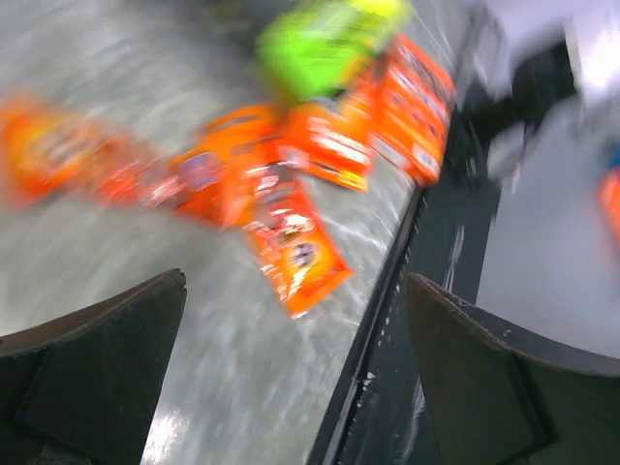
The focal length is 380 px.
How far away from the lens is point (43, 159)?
0.231 m

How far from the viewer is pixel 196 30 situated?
1.168 feet

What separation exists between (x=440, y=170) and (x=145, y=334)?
1.459 ft

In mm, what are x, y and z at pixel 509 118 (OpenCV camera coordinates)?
(261, -152, 490)

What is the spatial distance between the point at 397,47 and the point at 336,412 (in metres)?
0.424

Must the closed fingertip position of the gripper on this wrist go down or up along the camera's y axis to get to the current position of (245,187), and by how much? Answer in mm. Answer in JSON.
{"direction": "up", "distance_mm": 56}

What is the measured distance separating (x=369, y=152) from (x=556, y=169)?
1.422 ft

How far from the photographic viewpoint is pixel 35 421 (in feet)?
0.227

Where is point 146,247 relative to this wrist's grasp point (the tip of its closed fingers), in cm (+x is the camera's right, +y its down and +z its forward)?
(-11.6, -0.8, 13.5)

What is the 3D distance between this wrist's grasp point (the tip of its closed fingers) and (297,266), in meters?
0.181

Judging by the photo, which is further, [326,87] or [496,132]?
[496,132]

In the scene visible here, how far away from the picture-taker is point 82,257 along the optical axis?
261 millimetres

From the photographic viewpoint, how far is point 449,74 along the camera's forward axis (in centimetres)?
56.6

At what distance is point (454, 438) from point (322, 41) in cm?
25.5

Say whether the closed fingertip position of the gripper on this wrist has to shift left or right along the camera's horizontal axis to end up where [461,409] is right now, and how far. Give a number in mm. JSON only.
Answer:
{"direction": "right", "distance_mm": 44}

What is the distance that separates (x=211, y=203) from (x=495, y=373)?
247 millimetres

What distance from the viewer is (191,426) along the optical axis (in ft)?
0.880

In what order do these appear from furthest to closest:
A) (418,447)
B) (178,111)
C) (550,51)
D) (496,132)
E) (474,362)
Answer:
(496,132) > (550,51) > (418,447) > (178,111) > (474,362)

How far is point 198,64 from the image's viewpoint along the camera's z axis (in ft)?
1.140

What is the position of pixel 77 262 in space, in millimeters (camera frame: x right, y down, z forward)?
(-159, 19, 258)

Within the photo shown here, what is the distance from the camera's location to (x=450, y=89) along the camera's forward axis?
1.682 feet

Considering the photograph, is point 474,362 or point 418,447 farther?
point 418,447

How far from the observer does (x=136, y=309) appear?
10.7 centimetres

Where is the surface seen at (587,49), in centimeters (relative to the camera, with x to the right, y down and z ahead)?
(29.7, -19.7, 40.0)

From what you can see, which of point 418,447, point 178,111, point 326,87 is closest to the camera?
point 326,87

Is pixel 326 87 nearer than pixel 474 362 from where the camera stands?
No

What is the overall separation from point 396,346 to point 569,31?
1.305 feet
